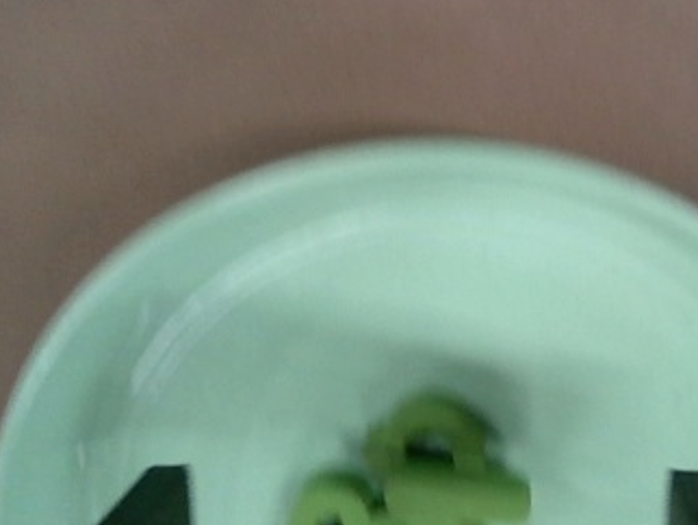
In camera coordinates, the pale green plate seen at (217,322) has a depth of 19cm.
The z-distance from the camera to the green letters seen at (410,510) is 19cm.
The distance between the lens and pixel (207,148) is 19cm.
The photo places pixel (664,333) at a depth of 18cm.
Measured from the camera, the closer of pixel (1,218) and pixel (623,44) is pixel (623,44).
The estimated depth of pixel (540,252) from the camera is 17cm.
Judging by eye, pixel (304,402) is 20cm from the camera.
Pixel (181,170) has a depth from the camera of 19cm.
